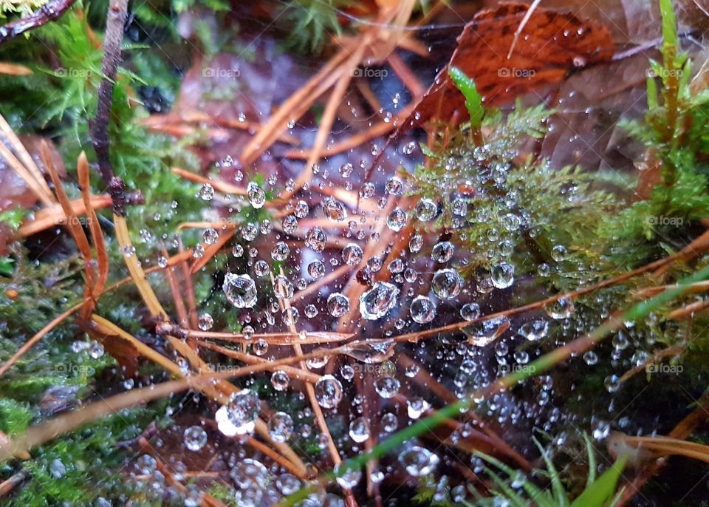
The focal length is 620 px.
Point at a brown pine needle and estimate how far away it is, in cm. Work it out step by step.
Position in the image: (185, 346)
Edges: (114, 215), (300, 474)
Size in the image = √((300 − 114)² + (474 − 215)²) = 319 px
Actual size ≈ 4.1 cm
Distance = focal length × actual size / size in the image = 620 × 4.1 / 319 = 8.0 cm
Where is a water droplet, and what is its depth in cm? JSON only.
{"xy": [238, 414], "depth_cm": 7.3}
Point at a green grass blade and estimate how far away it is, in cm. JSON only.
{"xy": [469, 95], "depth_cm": 7.9}
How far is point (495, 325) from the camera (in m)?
0.076
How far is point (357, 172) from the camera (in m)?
0.092
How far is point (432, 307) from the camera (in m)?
0.078
